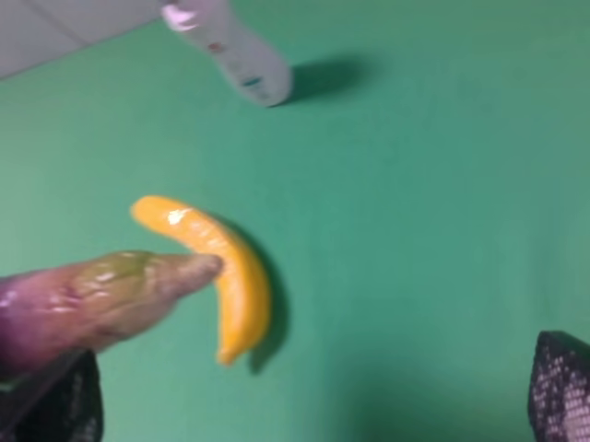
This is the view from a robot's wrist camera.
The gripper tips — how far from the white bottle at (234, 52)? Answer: around 36.7 cm
